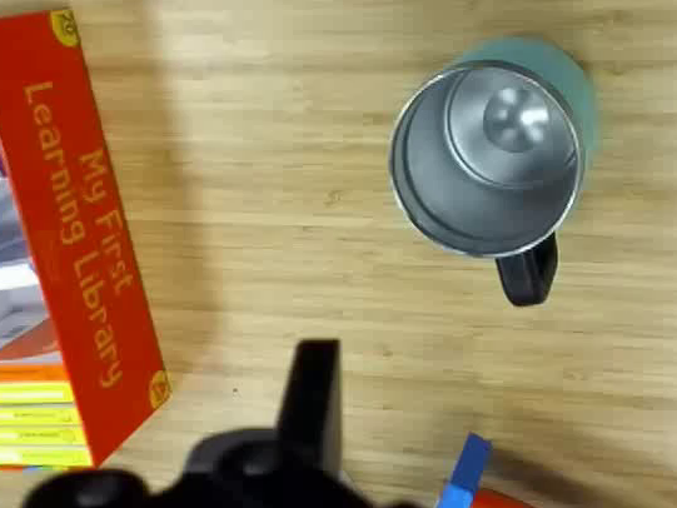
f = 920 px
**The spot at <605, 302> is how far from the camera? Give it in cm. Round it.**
52 cm

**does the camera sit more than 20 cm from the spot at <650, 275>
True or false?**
true

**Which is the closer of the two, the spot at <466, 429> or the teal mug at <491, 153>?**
the teal mug at <491, 153>

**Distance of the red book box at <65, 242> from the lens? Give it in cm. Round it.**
55 cm

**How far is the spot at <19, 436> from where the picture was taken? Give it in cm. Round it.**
57 cm

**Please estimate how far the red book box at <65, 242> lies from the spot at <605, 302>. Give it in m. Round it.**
0.32 m

